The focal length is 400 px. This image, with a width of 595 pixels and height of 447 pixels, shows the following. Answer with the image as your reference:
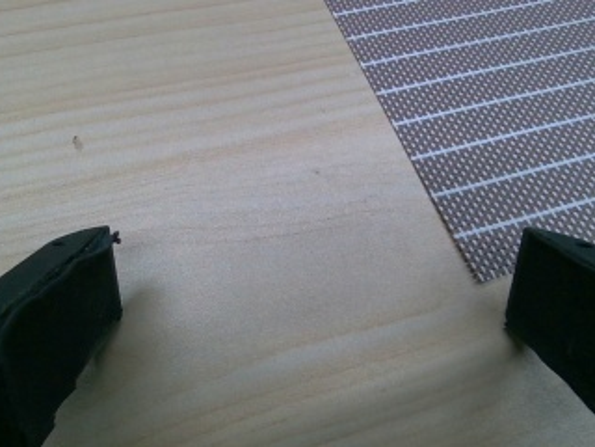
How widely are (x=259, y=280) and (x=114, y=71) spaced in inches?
3.36

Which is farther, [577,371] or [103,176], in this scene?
[103,176]

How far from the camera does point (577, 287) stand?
2.81 inches

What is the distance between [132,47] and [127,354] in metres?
0.100

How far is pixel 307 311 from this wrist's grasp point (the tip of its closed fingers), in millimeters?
22

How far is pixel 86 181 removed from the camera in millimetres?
110

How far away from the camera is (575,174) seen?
117 millimetres

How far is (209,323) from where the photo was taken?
3.75 inches

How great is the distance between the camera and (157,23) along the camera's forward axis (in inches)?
5.44

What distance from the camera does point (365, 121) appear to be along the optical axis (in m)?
0.122

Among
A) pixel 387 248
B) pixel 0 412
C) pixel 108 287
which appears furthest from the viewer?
pixel 387 248

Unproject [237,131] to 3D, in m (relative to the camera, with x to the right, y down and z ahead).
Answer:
(-0.018, -0.027, 0.119)

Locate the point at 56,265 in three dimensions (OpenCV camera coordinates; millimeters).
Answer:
(-41, 7, 67)

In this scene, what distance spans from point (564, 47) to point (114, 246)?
157mm

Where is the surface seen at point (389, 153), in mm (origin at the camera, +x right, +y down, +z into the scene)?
(26, -20, 118)

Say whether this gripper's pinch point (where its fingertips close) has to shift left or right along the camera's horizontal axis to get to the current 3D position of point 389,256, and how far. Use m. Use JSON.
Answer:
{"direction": "right", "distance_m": 0.019}

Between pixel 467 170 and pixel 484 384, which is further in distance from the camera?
pixel 467 170

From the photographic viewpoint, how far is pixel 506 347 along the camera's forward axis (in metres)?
0.096

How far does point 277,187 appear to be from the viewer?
112 millimetres

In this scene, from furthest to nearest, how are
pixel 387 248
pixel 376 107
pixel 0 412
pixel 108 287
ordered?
pixel 376 107, pixel 387 248, pixel 108 287, pixel 0 412

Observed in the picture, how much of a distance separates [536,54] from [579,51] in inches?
0.59

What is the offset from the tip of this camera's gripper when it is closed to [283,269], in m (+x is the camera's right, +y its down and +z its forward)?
(-0.008, 0.005, -0.011)

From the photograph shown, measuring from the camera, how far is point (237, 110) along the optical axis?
0.122 metres

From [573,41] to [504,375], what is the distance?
11.8 centimetres

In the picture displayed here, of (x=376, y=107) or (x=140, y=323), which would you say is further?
(x=376, y=107)

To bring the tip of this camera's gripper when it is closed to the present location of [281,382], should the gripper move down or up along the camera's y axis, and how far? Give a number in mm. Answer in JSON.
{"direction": "down", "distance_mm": 29}

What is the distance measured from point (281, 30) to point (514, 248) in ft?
0.330
